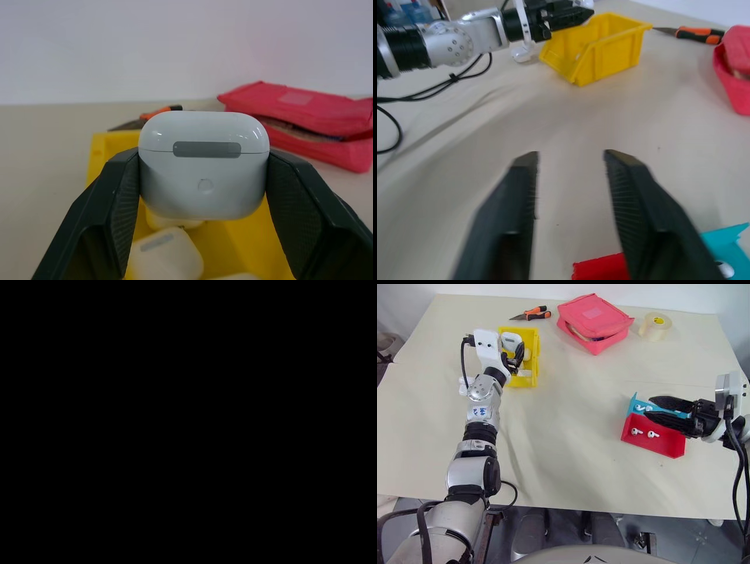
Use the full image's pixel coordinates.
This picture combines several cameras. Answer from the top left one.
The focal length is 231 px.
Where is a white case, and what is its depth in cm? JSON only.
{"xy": [204, 164], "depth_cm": 8.6}
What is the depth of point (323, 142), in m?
0.348
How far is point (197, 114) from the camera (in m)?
0.093
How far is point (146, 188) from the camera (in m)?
0.090
